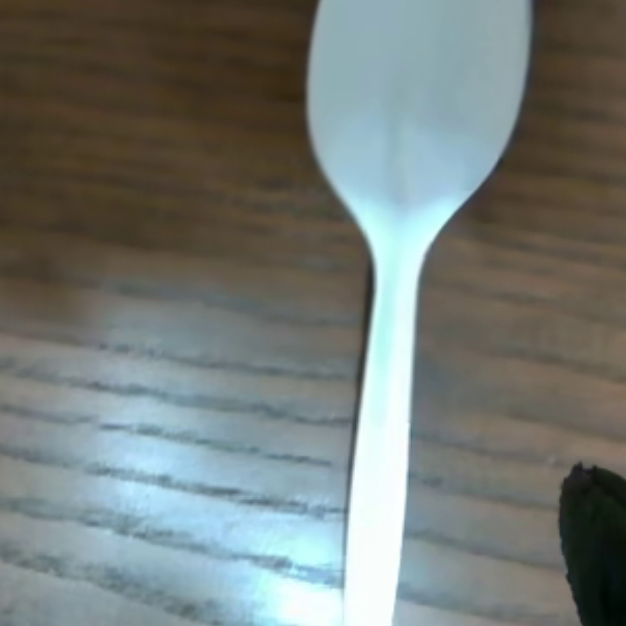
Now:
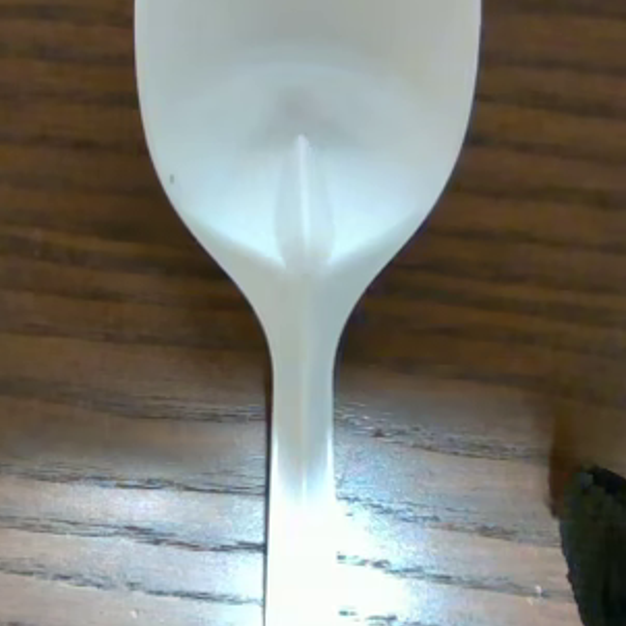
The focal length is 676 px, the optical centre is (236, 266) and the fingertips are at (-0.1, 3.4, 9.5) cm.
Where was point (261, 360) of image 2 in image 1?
[360, 281]
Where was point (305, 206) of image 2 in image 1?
[407, 166]
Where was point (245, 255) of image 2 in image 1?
[364, 200]
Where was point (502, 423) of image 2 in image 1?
[526, 333]
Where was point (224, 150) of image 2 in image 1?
[357, 119]
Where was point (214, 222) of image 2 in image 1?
[343, 168]
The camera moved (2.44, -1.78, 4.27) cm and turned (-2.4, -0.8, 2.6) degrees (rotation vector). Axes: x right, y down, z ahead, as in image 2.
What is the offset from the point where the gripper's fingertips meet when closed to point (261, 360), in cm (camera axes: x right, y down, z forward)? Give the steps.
Match in image 1: (360, 281)
Lens distortion: small
Corrected for the turn = (360, 281) rotated by (2.4, 0.8, -2.6) degrees = (370, 247)
Shift in y = 247 − 360 = -113 px
Pixels from centre = 247 − 266 = -19 px
Depth = (focal length × move down − pixels from centre × move ahead) / shift = (676 × (-1.78) − (-19) × 4.27) / (-113) = (-1203.28 − (-81.13)) / (-113) = -1122.15 / (-113) = 9.9 cm
Right of the camera = (x − centre x) × depth / focal length = (261 − 236) × 9.9 / 676 = 0.4 cm
Down from the camera = (y − centre y) × depth / focal length = (360 − 266) × 9.9 / 676 = 1.4 cm
From the fingertips = (right, down, depth) − fingertips = (0.4, 1.4, 9.9) − (-0.1, 3.4, 9.5) = (0.5, -2.0, 0.4) cm
Between the fingers? maybe
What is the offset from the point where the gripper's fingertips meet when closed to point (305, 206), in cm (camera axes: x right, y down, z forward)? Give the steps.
Match in image 1: (407, 166)
Lens distortion: small
Corrected for the turn = (407, 166) rotated by (2.4, 0.8, -2.6) degrees = (413, 128)
Shift in x = 413 − 305 = 108 px
Pixels from centre = 413 − 236 = 177 px
Depth = (focal length × move right − pixels from centre × move ahead) / shift = (676 × 2.44 − 177 × 4.27) / 108 = (1649.44 − 755.79) / 108 = 893.65 / 108 = 8.3 cm
Right of the camera = (x − centre x) × depth / focal length = (305 − 236) × 8.3 / 676 = 0.8 cm
Down from the camera = (y − centre y) × depth / focal length = (206 − 266) × 8.3 / 676 = -0.7 cm
From the fingertips = (right, down, depth) − fingertips = (0.8, -0.7, 8.3) − (-0.1, 3.4, 9.5) = (0.9, -4.1, -1.2) cm
Between the fingers? no
